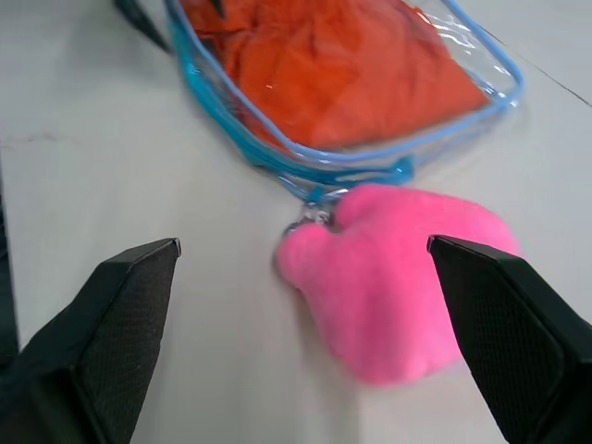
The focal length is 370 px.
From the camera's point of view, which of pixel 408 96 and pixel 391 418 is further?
pixel 408 96

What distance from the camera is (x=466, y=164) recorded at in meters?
0.231

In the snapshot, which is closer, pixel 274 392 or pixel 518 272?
pixel 518 272

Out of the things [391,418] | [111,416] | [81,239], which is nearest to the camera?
[111,416]

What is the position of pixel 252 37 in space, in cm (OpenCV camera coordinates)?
(-2.7, -12.9, 25.3)

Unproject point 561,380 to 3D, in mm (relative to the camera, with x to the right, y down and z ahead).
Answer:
(43, 25, 56)

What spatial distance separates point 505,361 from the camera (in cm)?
6.8

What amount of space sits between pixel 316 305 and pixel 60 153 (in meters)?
0.193

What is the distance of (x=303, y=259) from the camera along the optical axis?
16.6 centimetres

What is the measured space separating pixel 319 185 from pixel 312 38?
11.2cm

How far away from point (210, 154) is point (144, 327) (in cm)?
17.3

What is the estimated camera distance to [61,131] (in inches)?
9.50

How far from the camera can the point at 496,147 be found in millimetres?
240

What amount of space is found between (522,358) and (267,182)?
0.173 m

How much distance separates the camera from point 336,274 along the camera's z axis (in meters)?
0.149

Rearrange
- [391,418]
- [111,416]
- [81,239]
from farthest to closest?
[81,239] → [391,418] → [111,416]

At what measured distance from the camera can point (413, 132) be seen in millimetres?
232

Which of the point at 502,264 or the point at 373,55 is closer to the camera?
the point at 502,264

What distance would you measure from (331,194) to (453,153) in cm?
8.9

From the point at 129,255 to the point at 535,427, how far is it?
0.084 meters

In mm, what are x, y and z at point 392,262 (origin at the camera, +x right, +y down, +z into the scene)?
(39, 16, 140)

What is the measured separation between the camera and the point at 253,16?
26.2 centimetres

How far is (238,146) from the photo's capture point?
8.96 inches
